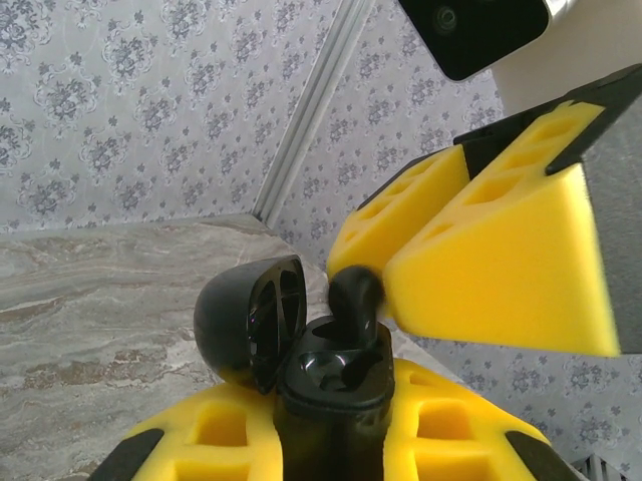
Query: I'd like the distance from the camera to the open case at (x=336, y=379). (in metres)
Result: approx. 0.075 metres
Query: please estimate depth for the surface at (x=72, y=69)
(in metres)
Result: approx. 0.430 metres
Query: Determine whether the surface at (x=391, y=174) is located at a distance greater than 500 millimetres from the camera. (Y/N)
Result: Y
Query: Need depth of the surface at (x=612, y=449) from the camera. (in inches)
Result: approx. 23.6 inches
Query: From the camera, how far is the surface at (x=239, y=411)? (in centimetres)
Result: approx. 7.2 centimetres
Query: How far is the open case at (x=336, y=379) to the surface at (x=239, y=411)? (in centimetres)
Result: approx. 1.9 centimetres
